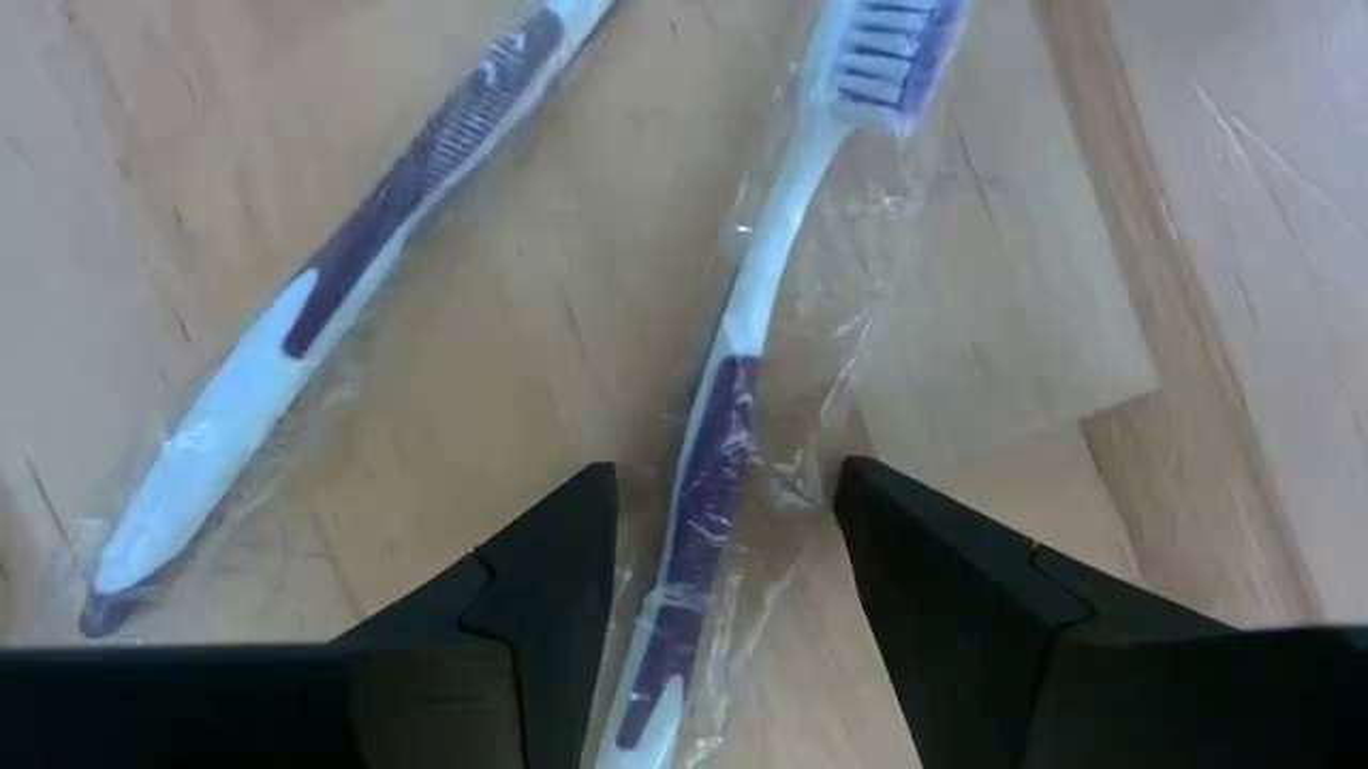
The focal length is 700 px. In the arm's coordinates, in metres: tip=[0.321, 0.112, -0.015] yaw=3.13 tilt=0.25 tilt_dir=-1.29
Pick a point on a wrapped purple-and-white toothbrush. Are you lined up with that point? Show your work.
Wrapped purple-and-white toothbrush: pixel (727, 406)
Where the gripper would land: (748, 496)
Offset right in the image: about -0.003 m
Offset up in the image: about 0.016 m
Image right, in the arm's axes = (cos(yaw), sin(yaw)) = (cos(3.13), sin(3.13)) = (-1.000, 0.012)
Image up, in the arm's axes = (-sin(yaw), cos(yaw)) = (-0.012, -1.000)
Move = offset right * image right + offset up * image up = -0.003 * (-1.000, 0.012) + 0.016 * (-0.012, -1.000) = (0.003, -0.016) m
New position = tip + move = (0.321, 0.112) + (0.003, -0.016) = (0.324, 0.096) m
Distance to move = sqrt(0.003^2 + (-0.016)^2) = 0.016 m
Lined up (within 0.02 m)? 0.016 < 0.02, so yes
